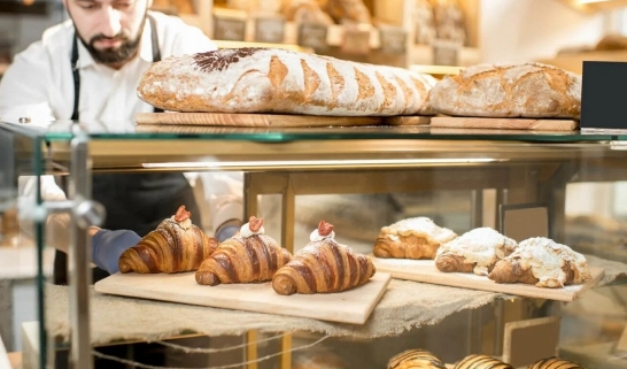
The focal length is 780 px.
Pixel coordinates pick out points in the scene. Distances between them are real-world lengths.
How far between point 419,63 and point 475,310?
2182 millimetres

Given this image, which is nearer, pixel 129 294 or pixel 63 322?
pixel 63 322

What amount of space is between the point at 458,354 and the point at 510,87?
1.95 feet

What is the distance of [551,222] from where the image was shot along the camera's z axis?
1708 mm

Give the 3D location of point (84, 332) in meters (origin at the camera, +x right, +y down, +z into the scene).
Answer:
(-0.28, 0.18, 0.96)

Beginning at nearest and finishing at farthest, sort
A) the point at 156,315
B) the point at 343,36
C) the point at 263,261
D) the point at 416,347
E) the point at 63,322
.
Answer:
the point at 63,322
the point at 156,315
the point at 263,261
the point at 416,347
the point at 343,36

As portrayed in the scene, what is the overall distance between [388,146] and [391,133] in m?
0.02

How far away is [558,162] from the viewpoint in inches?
62.0

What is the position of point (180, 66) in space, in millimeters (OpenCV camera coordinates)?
(-235, -209, 1377)

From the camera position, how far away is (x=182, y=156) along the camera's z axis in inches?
42.4

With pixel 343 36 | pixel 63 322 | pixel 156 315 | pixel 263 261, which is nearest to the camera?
pixel 63 322

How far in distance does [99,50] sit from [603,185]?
1843 millimetres

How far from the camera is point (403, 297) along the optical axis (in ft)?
4.66

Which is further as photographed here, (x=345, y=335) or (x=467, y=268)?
(x=467, y=268)

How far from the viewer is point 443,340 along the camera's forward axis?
1735 millimetres

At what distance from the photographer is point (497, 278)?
152cm

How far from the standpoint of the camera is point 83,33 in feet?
9.24

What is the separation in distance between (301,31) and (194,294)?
219 centimetres

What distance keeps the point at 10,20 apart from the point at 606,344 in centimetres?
243

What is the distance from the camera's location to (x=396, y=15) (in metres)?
3.61

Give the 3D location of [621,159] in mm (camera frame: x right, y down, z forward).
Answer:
(604, -50, 1546)

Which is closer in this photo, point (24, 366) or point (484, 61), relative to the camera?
point (24, 366)

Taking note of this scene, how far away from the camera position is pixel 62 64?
9.15 feet
